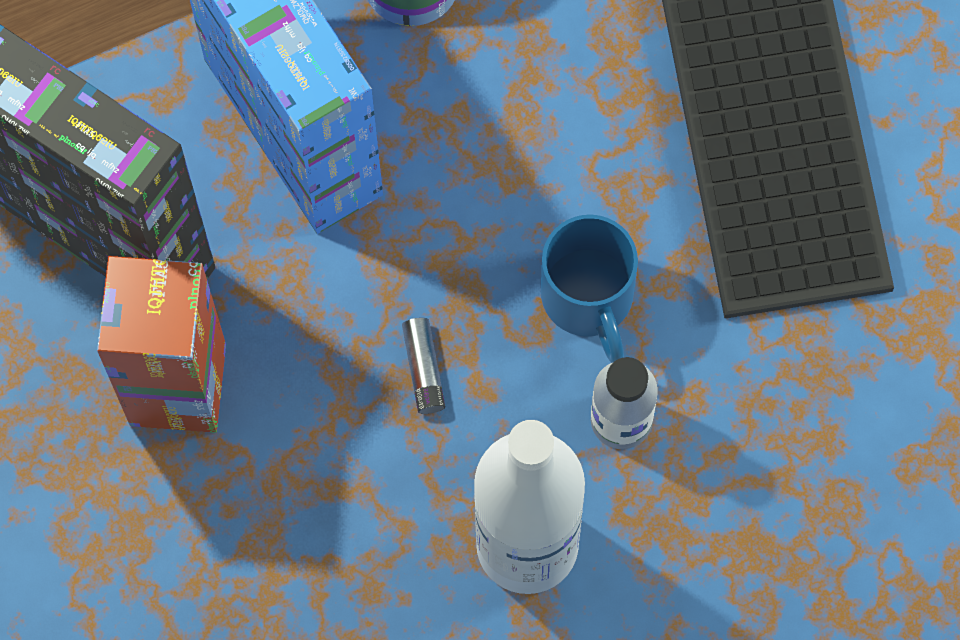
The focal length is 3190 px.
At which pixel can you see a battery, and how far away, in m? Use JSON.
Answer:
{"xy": [423, 365], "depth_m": 2.386}

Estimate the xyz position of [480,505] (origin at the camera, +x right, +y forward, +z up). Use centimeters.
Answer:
(0.0, 218.4, -12.7)

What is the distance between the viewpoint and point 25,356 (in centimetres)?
241.2

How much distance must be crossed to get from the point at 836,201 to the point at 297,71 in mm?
452

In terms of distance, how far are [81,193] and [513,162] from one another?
38.3cm

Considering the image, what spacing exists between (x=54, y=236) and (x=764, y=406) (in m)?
0.552

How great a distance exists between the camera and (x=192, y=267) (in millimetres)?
2216

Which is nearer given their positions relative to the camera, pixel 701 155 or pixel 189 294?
pixel 189 294

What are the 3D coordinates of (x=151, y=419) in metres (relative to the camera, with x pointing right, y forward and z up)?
(-0.244, 2.370, -0.074)

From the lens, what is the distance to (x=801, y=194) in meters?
2.430

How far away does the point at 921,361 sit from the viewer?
2406 millimetres

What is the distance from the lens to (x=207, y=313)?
2274mm

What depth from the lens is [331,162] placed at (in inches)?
91.08

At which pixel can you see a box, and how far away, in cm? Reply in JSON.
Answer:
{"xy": [297, 100], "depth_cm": 222.4}

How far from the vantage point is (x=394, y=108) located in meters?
2.468

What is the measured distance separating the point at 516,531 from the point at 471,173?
14.93 inches

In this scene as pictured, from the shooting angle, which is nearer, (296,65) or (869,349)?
(296,65)

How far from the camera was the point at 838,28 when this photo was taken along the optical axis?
2471 millimetres
